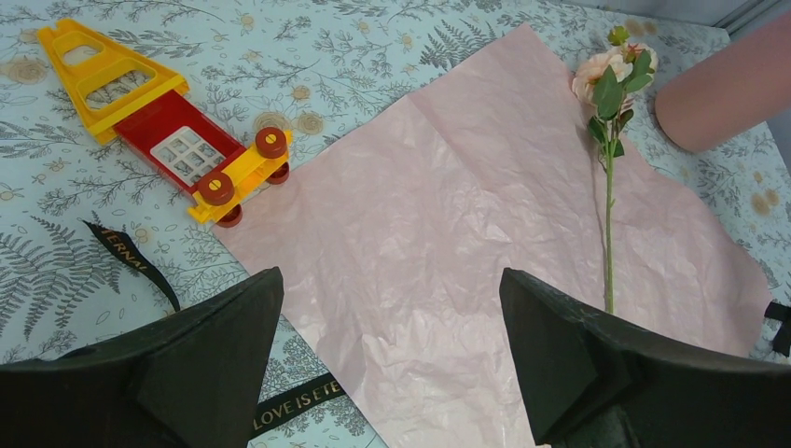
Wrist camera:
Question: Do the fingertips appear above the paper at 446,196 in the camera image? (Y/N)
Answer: N

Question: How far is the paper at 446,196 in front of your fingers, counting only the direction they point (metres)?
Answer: 0.242 metres

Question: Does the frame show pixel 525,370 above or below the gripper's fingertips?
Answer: below

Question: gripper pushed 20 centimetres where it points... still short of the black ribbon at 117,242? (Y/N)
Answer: N

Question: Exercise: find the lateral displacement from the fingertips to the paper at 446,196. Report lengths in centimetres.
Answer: 5.8 centimetres to the right

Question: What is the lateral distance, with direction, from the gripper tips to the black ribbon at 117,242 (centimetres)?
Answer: 24.0 centimetres to the left

